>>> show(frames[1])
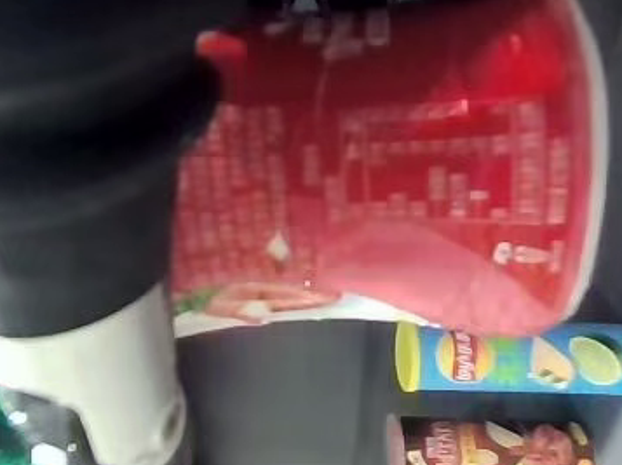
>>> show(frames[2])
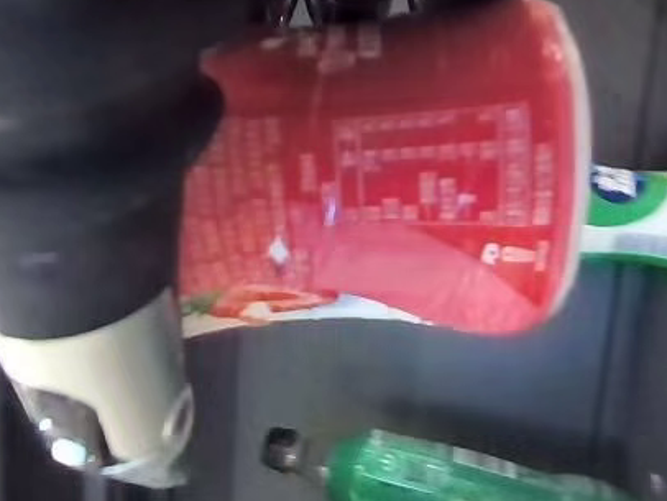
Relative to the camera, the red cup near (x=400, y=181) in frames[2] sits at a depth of 8.2 cm.
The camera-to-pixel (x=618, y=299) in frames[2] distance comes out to 33.6 cm.
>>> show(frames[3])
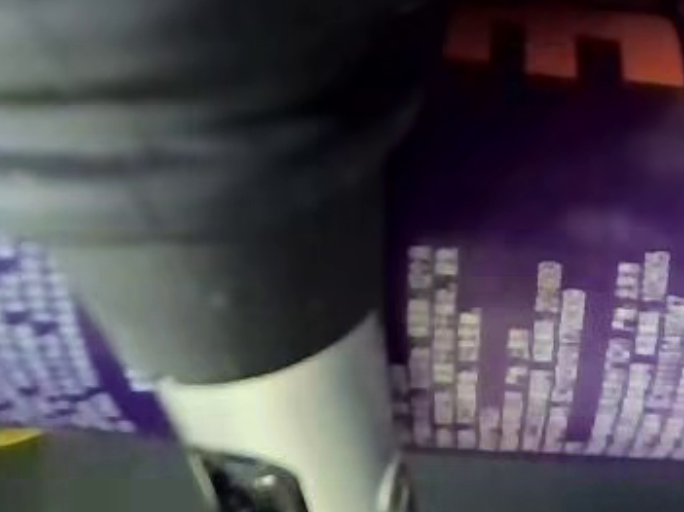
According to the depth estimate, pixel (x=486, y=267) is 6.8 cm from the camera.
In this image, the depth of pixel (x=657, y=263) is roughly 6.3 cm.
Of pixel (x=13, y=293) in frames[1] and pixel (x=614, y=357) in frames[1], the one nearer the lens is pixel (x=13, y=293) in frames[1].
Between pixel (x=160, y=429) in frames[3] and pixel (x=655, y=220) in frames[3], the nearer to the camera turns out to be pixel (x=655, y=220) in frames[3].
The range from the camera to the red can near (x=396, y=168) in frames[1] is 8.1 cm.
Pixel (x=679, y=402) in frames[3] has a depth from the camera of 6.8 cm.
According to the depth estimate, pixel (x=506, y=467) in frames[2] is 31.0 cm from the camera.
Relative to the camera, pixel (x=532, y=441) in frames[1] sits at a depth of 53.1 cm.
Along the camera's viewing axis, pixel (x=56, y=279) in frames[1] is 6.4 cm out.
